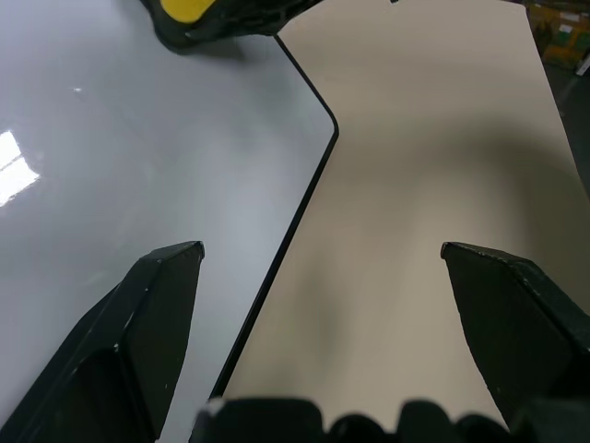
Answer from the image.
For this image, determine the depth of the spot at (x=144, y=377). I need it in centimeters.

6.4 cm or so.

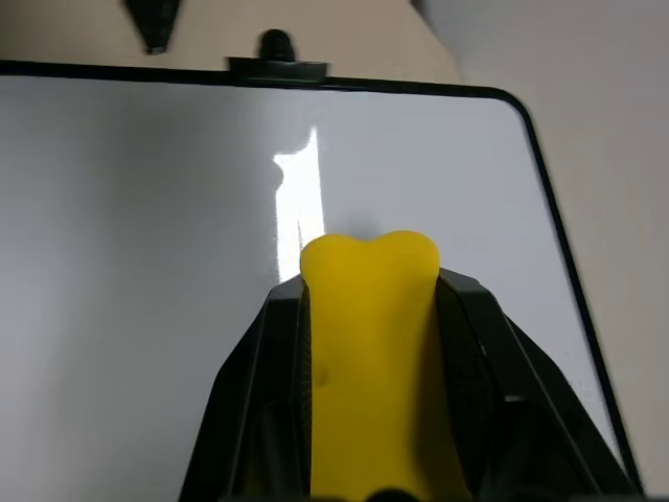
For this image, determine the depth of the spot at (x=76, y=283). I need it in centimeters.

10.1 cm or so.

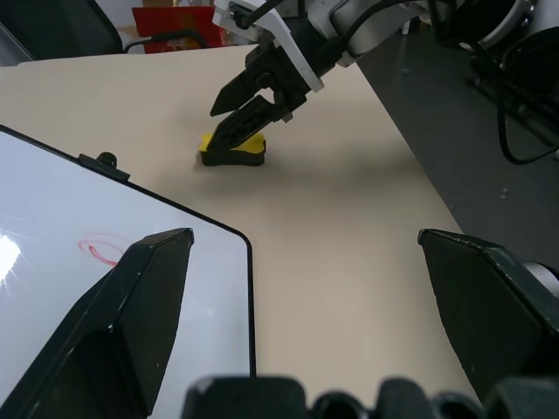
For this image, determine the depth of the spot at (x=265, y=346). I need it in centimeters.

20.9 cm or so.

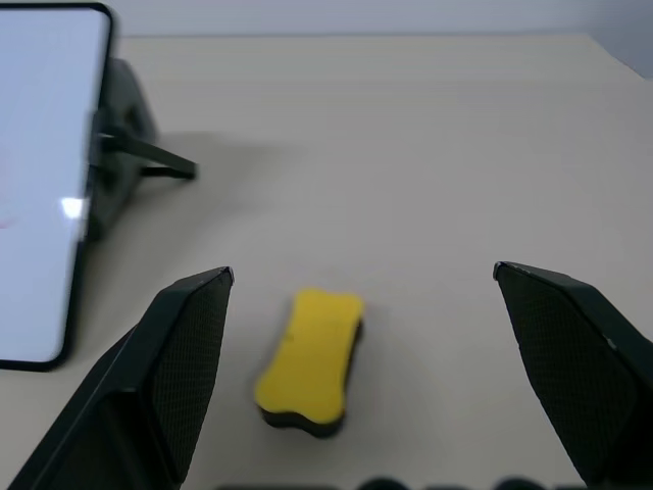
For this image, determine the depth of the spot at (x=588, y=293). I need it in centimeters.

7.4 cm or so.

